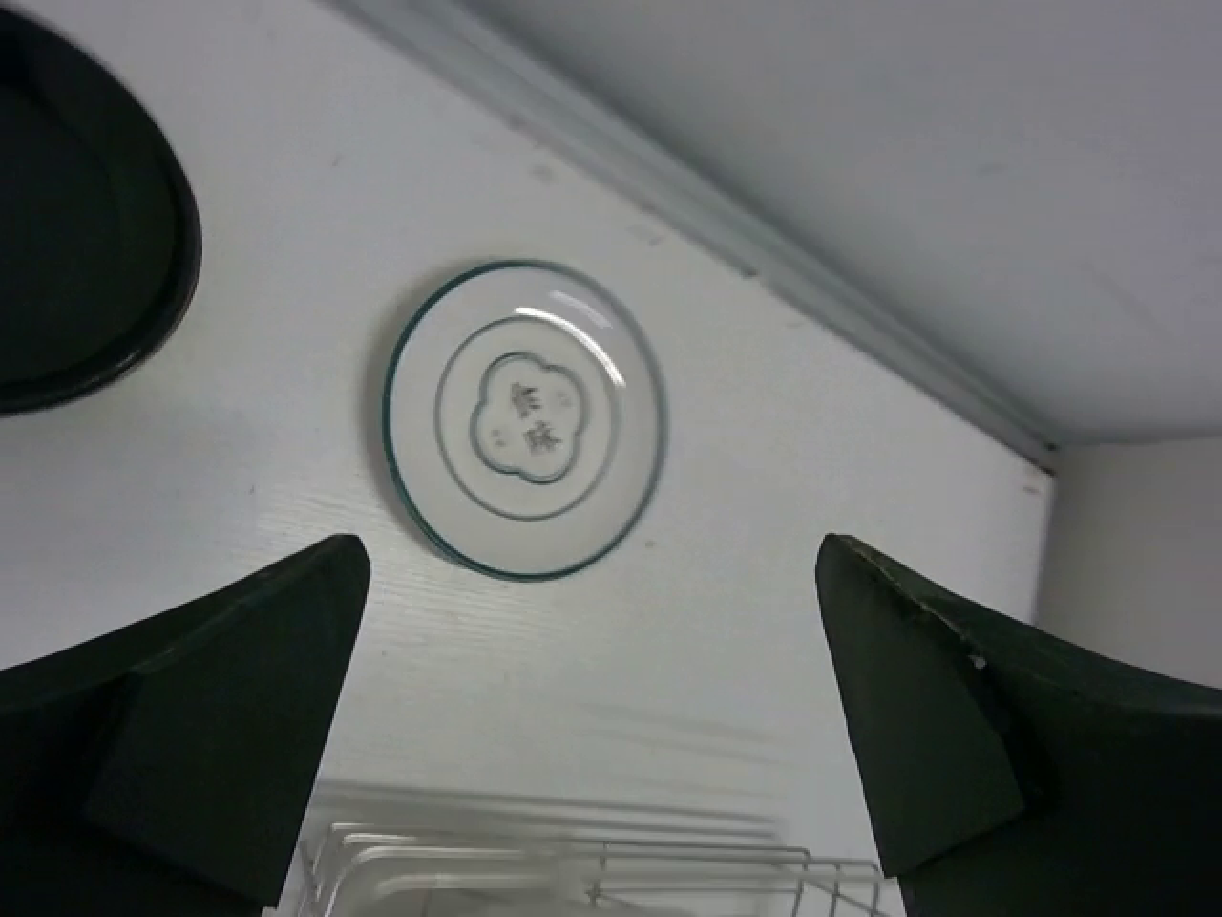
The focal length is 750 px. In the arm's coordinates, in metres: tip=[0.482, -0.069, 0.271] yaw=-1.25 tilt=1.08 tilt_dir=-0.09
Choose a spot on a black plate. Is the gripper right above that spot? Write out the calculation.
Black plate: at (77, 249)
Going straight down, the gripper lands at: (288, 530)
Offset right in the picture: about -0.085 m
Offset up in the picture: about 0.106 m
Picture right, in the arm's axes = (cos(yaw), sin(yaw)) = (cos(-1.25), sin(-1.25)) = (0.315, -0.949)
Picture up, in the arm's axes = (-sin(yaw), cos(yaw)) = (0.949, 0.315)
Move = offset right * picture right + offset up * picture up = -0.085 * (0.315, -0.949) + 0.106 * (0.949, 0.315) = (0.074, 0.114) m
Goal = tip + move = (0.482, -0.069) + (0.074, 0.114) = (0.556, 0.045) m
Length of the move = sqrt(0.074^2 + 0.114^2) = 0.136 m
Lined up (within 0.02 m)? 0.136 >= 0.02, so no
